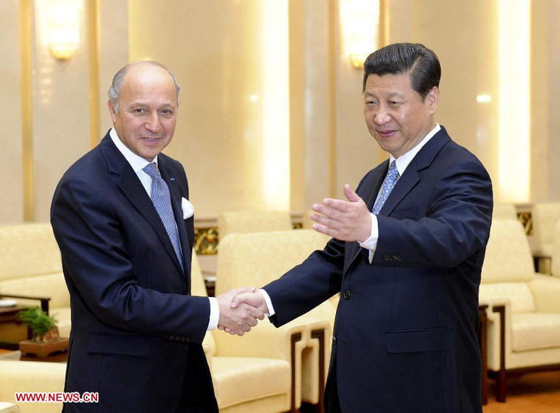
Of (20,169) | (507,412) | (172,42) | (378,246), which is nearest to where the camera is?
(378,246)

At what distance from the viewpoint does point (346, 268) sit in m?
2.38

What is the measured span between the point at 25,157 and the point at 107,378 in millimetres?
4709

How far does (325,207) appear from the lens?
76.2 inches

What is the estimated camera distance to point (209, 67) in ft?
25.1

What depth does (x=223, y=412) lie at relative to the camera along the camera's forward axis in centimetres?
401

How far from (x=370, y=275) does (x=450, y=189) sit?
0.35 metres

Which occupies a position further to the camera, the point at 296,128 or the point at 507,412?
the point at 296,128

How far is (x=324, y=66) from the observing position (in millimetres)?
7707

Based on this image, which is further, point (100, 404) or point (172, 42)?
point (172, 42)

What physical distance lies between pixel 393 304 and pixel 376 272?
0.36 feet

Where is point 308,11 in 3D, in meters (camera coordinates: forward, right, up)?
(7.62, 0.29, 1.95)

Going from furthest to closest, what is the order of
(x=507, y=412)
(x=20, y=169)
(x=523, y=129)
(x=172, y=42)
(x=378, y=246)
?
(x=523, y=129) → (x=172, y=42) → (x=20, y=169) → (x=507, y=412) → (x=378, y=246)

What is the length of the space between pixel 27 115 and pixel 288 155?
2750mm

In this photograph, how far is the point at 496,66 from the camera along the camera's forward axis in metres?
9.01

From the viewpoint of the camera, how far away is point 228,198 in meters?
7.87

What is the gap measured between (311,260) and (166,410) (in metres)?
0.81

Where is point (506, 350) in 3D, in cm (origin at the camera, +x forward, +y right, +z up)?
(518, 154, -97)

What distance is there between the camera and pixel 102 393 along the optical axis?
85.4 inches

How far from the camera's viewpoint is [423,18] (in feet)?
28.5

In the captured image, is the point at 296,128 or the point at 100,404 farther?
the point at 296,128

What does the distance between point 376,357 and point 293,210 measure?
5632 millimetres

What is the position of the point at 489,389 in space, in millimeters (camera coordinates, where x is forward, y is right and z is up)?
(5531, 1517, -1329)
